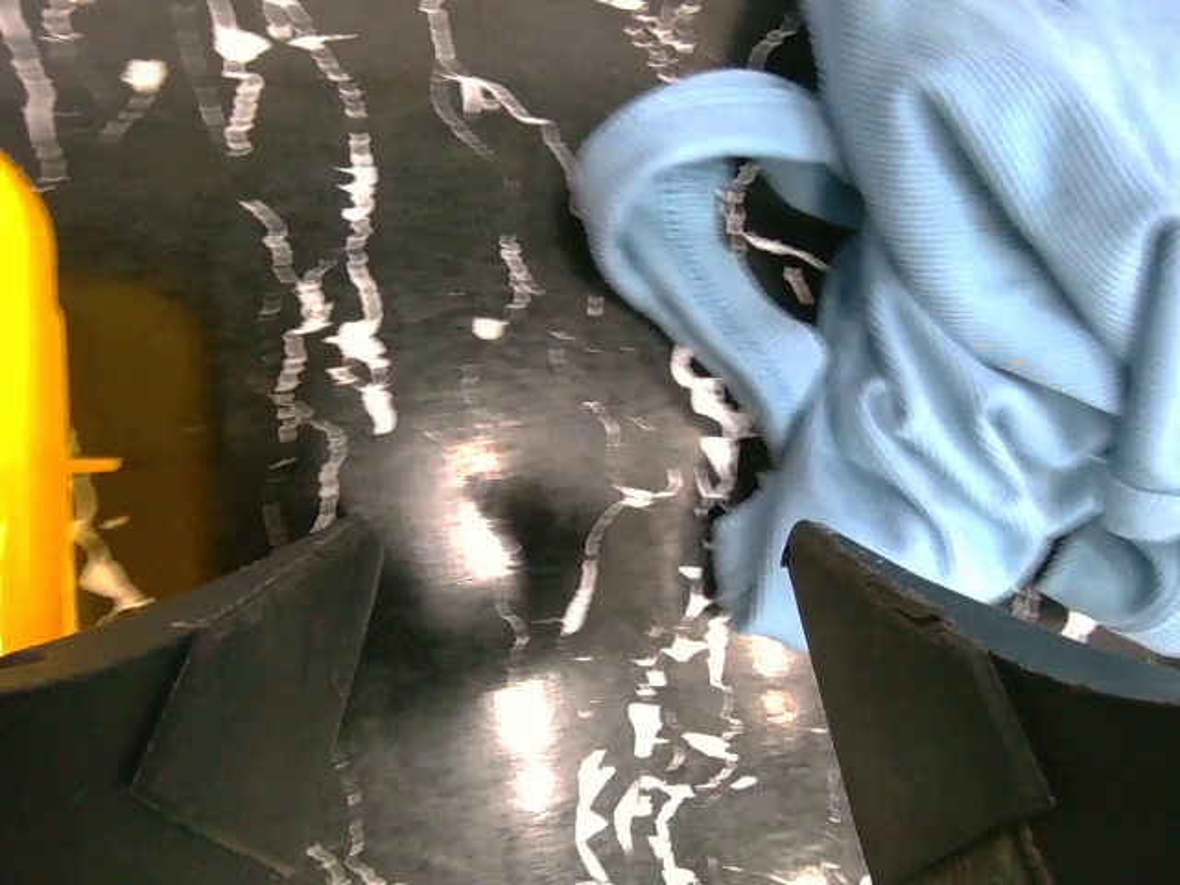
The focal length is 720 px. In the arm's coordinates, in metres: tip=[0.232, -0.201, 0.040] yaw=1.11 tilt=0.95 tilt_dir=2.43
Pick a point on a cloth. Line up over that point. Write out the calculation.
Cloth: at (972, 410)
Going straight down, the gripper lands at: (542, 531)
Gap right in the image ≈ 0.100 m
Gap up in the image ≈ 0.032 m
Image right, in the arm's axes = (cos(yaw), sin(yaw)) = (cos(1.11), sin(1.11)) = (0.445, 0.896)
Image up, in the arm's axes = (-sin(yaw), cos(yaw)) = (-0.896, 0.445)
Move = gap right · image right + gap up · image up = 0.100 · (0.445, 0.896) + 0.032 · (-0.896, 0.445) = (0.016, 0.104) m
Goal = tip + move = (0.232, -0.201) + (0.016, 0.104) = (0.248, -0.097) m
Distance to move = √(0.016² + 0.104²) = 0.105 m
Already lined up (within 0.02 m)? 0.105 ≥ 0.02, so no
